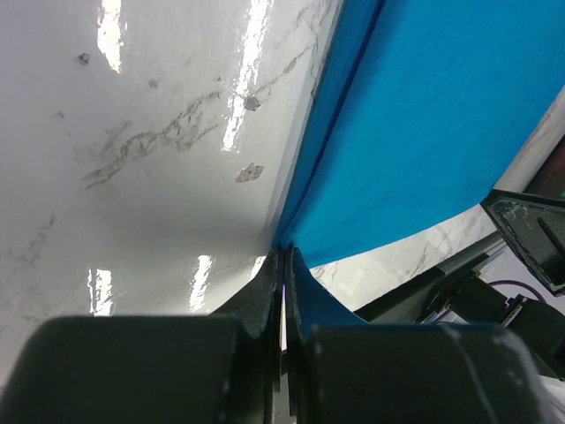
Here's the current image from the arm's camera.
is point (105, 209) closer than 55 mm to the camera Nope.
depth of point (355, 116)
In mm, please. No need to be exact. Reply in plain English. Somewhere near 126 mm.
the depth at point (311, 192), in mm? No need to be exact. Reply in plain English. Roughly 137 mm from the viewpoint.
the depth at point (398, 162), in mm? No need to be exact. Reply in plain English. Estimated at 169 mm.
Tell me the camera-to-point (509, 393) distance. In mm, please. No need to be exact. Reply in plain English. Maybe 31 mm.
